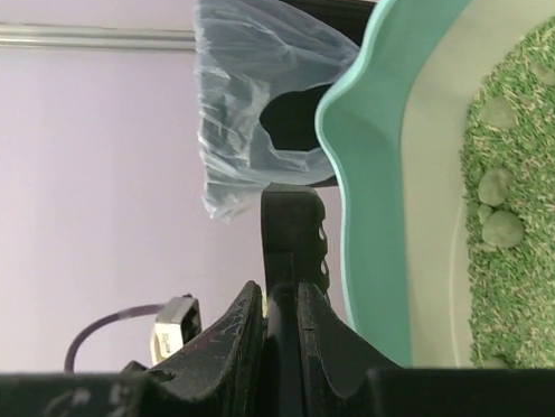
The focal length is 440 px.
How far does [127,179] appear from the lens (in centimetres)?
81.9

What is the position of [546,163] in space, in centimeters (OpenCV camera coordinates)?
(21.0, -3.6, 33.3)

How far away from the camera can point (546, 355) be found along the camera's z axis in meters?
0.32

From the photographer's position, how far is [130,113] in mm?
838

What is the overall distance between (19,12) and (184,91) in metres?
0.30

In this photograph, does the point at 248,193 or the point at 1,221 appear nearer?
the point at 248,193

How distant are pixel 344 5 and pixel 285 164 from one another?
181 millimetres

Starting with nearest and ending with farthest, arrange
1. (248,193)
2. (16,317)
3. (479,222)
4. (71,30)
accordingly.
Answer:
1. (479,222)
2. (248,193)
3. (16,317)
4. (71,30)

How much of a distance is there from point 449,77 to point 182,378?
1.219 feet

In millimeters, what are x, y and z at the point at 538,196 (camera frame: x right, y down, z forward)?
(206, -9, 335)

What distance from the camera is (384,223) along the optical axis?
395 mm

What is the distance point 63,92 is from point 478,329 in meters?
0.79

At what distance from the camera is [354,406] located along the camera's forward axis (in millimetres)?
43

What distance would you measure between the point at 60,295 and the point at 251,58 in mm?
613

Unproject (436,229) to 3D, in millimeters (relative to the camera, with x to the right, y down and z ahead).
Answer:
(151, 20, 409)

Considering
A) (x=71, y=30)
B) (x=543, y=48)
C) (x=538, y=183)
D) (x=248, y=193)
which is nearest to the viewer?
(x=543, y=48)

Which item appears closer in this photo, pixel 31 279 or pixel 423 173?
pixel 423 173

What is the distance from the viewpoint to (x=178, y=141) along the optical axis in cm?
84.2

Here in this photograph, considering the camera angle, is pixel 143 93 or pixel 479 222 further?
pixel 143 93

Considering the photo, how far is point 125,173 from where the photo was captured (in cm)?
82.1

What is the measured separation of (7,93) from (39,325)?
0.42 m

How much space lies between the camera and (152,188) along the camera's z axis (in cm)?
82.3

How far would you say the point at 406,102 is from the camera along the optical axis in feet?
1.30
